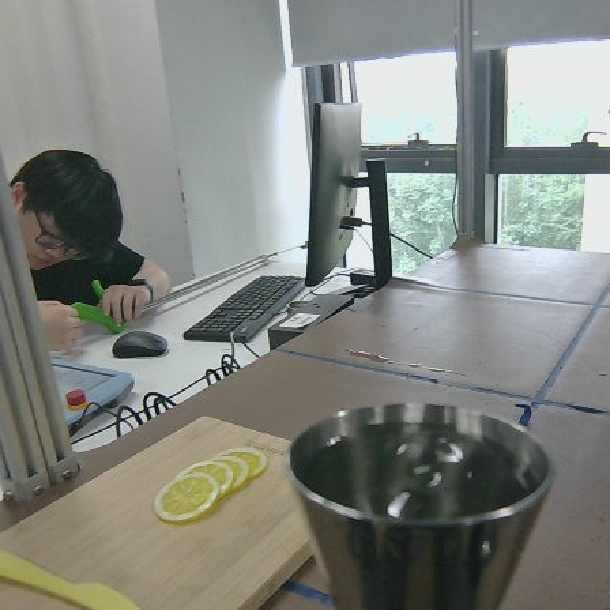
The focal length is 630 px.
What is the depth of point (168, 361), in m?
1.208
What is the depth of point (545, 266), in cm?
136.6
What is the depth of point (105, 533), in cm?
53.5
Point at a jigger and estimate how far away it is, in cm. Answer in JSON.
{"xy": [421, 496], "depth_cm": 14.4}
